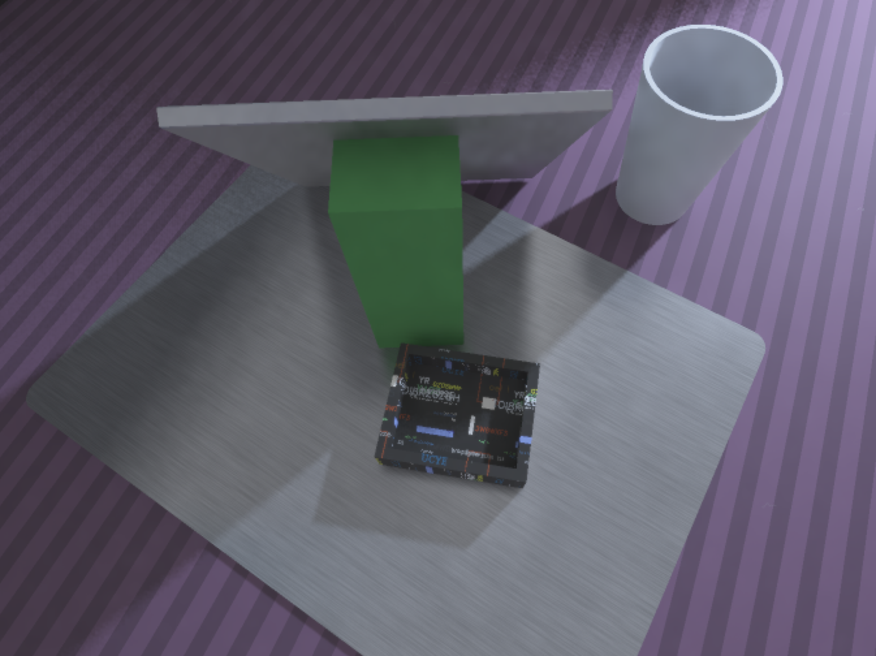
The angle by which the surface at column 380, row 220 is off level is 90 degrees.
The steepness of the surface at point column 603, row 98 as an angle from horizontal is 34 degrees.
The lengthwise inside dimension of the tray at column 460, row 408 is 68 millimeters.
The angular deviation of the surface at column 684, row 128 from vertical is 6 degrees.
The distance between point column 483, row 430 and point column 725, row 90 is 246 millimeters.
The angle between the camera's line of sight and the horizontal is 64 degrees.
